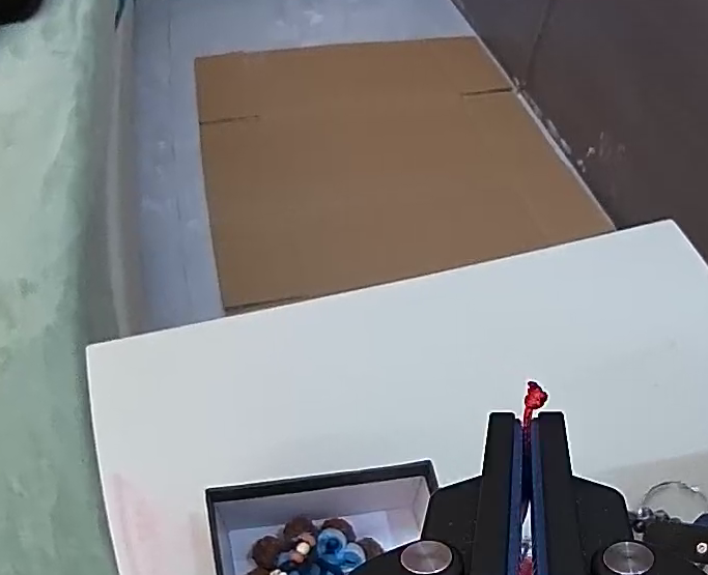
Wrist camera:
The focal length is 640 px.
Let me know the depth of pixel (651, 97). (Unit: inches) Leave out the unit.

36.5

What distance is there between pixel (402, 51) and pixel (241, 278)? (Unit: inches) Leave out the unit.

29.2

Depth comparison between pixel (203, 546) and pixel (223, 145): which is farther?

pixel (223, 145)

